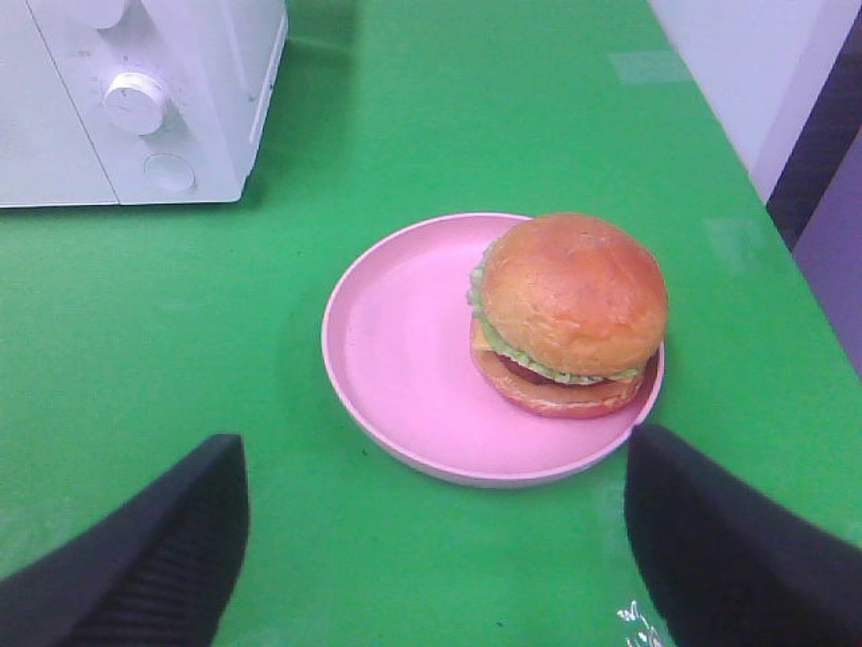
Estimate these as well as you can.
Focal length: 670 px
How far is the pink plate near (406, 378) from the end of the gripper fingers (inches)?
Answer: 11.7
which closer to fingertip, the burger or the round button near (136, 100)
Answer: burger
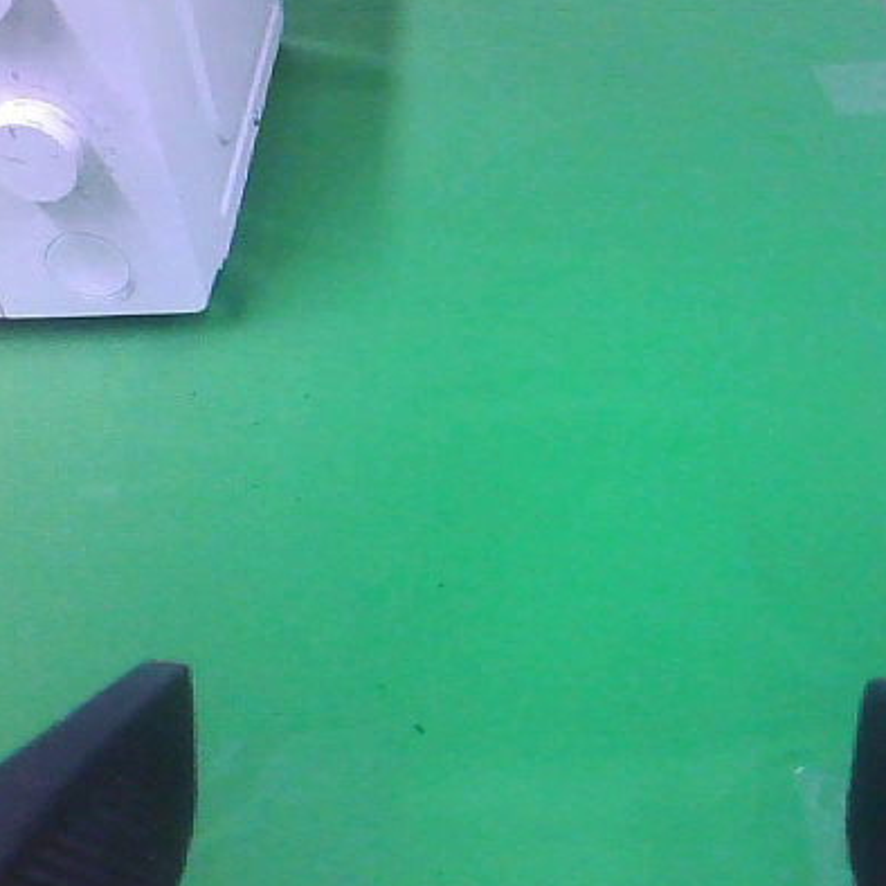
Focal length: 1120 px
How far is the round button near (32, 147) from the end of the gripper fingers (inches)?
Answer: 15.4
